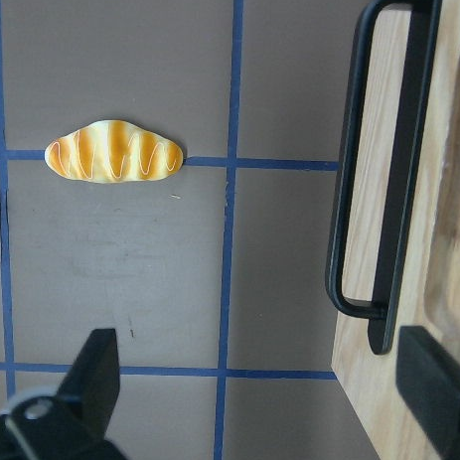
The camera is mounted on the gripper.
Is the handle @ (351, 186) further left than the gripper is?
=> no
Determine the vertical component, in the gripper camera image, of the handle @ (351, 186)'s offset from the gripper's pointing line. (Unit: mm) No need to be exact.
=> 38 up
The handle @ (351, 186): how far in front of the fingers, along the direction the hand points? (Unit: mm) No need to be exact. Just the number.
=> 109
